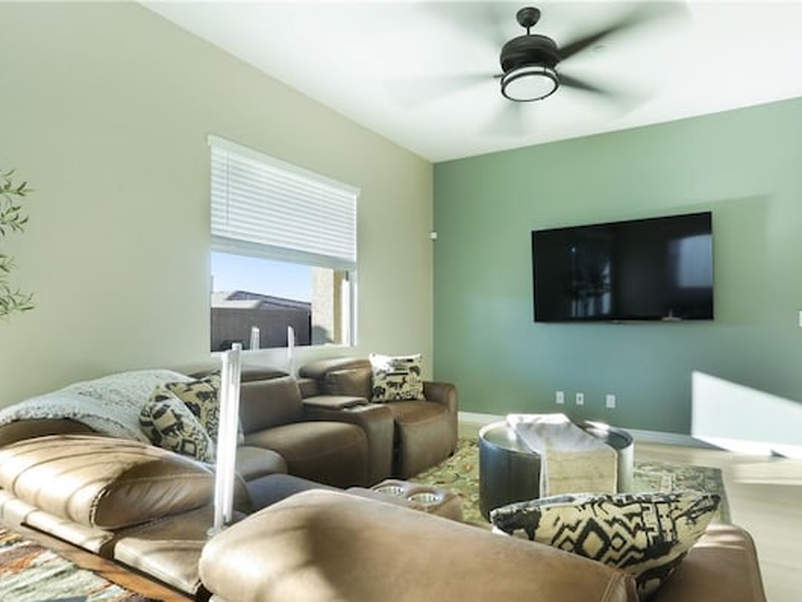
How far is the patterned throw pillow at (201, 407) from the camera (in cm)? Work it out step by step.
Opposite edges: (166, 384), (216, 438)
Physical size ≈ 37.6 cm
Size in the image = √((216 − 166)² + (438 − 384)²) = 74 px
Focal length ≈ 450 px
Depth = focal length × physical size ÷ size in the image = 450 × 37.6 ÷ 74 = 228.6 cm
